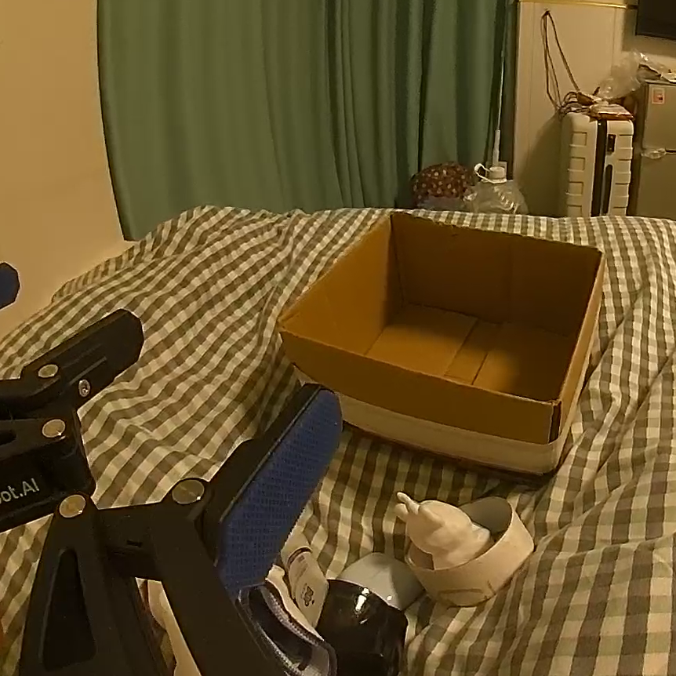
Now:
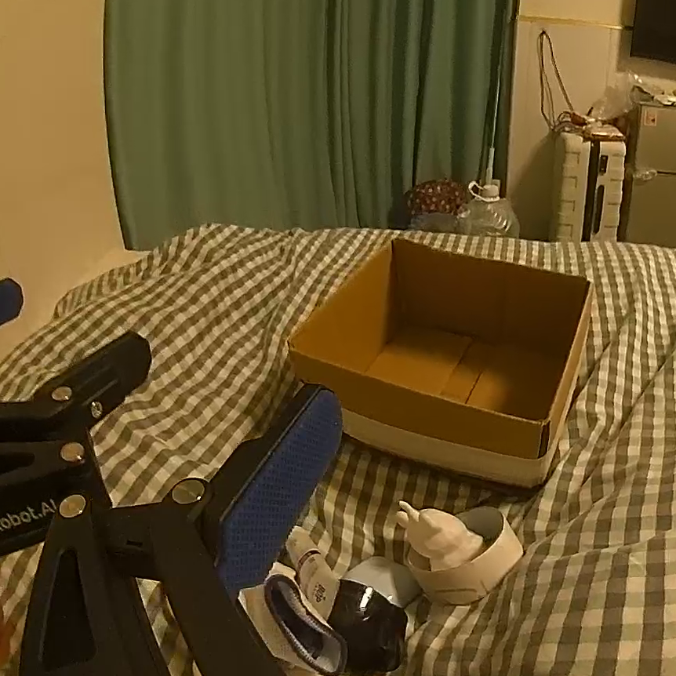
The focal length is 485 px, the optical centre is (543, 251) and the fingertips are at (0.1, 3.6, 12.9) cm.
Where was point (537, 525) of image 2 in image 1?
[549, 516]
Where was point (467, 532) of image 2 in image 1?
[472, 525]
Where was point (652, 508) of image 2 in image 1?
[675, 497]
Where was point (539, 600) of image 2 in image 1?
[551, 603]
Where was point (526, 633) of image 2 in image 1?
[537, 642]
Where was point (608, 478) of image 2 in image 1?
[625, 464]
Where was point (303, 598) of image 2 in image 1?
[288, 602]
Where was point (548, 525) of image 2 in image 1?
[561, 516]
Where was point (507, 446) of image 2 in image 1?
[515, 431]
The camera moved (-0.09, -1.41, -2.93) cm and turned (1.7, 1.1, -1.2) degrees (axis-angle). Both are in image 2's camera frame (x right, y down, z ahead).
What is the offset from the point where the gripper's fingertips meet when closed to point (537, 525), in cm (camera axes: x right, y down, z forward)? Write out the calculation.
Same point in image 1: (549, 516)
Lens distortion: too large to triangulate
Depth ≈ 31.4 cm
Right of the camera ≈ -0.4 cm
Down from the camera ≈ 20.0 cm
From the fingertips = (right, down, depth) - fingertips = (-0.4, 20.0, 31.4) - (0.1, 3.6, 12.9) = (-0.5, 16.4, 18.5) cm
Would the fingertips close on that exact spot? no
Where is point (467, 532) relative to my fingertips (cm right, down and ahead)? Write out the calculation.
Same point in image 1: (472, 525)
Lens distortion: too large to triangulate
Depth ≈ 29.2 cm
Right of the camera ≈ -5.3 cm
Down from the camera ≈ 19.4 cm
From the fingertips = (right, down, depth) - fingertips = (-5.3, 19.4, 29.2) - (0.1, 3.6, 12.9) = (-5.4, 15.8, 16.3) cm
Would the fingertips close on that exact spot? no
